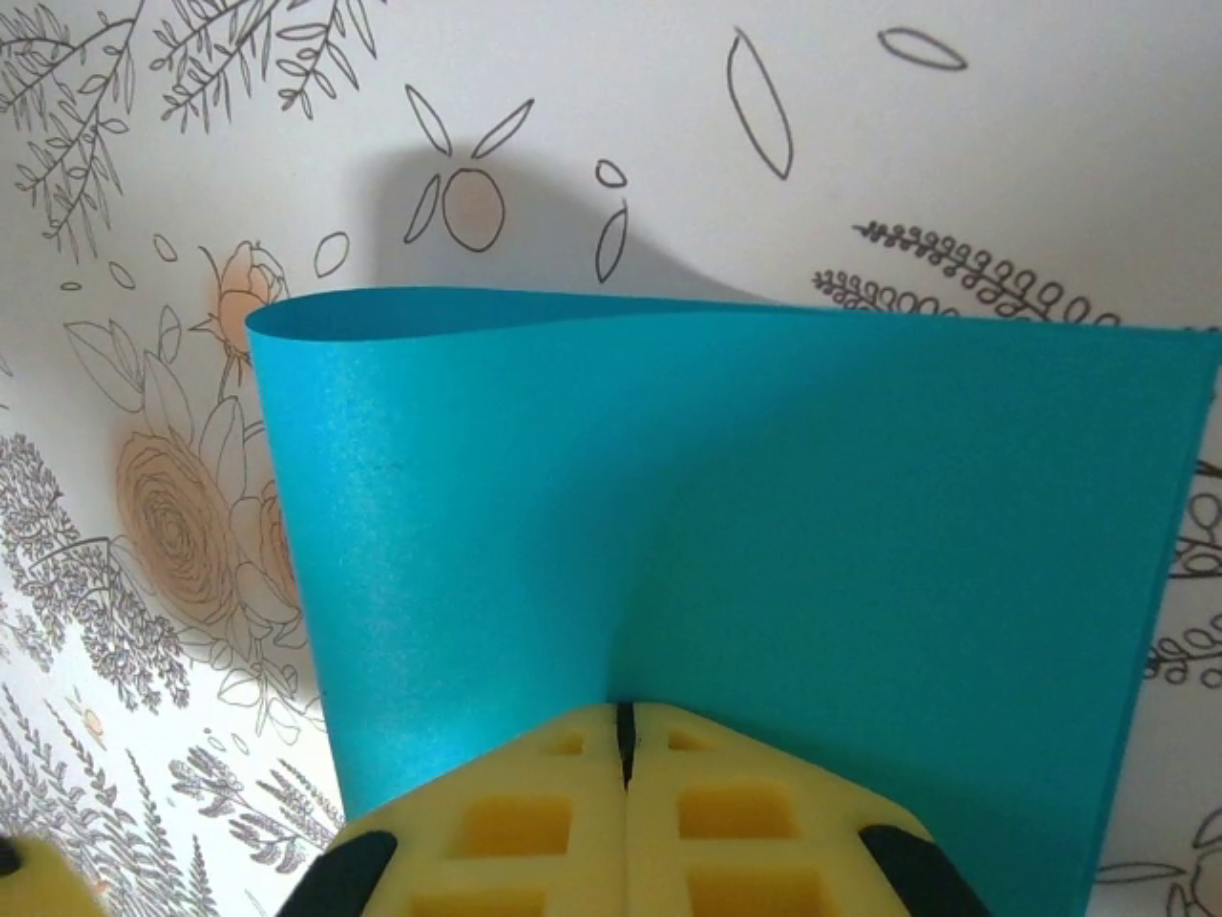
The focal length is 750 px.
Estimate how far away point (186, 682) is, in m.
0.16
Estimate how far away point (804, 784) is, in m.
0.07
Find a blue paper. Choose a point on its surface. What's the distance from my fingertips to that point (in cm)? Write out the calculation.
Where the fingertips would meet: pixel (626, 742), depth ≈ 9.3 cm
Blue paper: pixel (867, 539), depth ≈ 6.9 cm
Forward = object depth - fingertip depth = 6.9 - 9.3 = -2.4 cm
Right of the fingertips ≈ 2.2 cm
Down from the fingertips ≈ -2.8 cm
Distance = √(forward² + right² + down²) = √((-2.4)² + 2.2² + (-2.8)²) = 4.3 cm
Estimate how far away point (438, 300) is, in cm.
8.7
